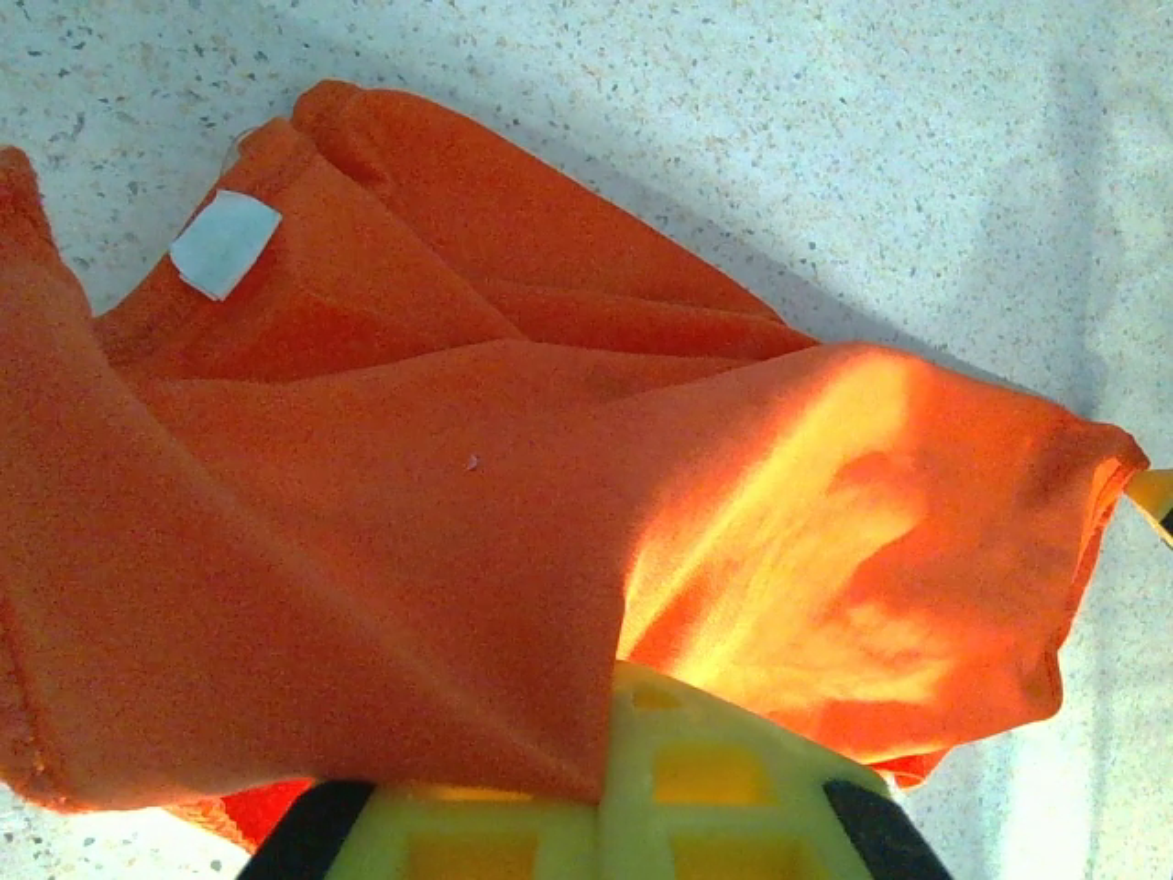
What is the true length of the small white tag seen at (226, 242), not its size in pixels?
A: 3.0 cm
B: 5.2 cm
A
